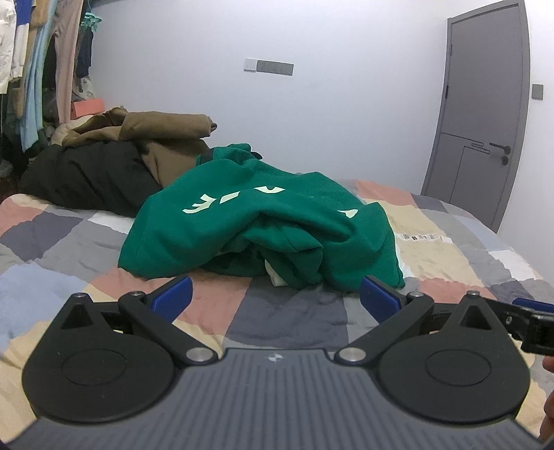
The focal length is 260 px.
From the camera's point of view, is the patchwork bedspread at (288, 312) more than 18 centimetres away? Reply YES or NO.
YES

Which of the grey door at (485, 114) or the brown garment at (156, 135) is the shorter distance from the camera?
The brown garment

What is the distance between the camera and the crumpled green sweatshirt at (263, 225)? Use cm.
38.6 centimetres

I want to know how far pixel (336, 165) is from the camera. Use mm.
1917 millimetres

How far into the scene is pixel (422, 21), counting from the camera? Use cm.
137.2 centimetres

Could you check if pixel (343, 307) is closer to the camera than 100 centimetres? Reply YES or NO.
YES

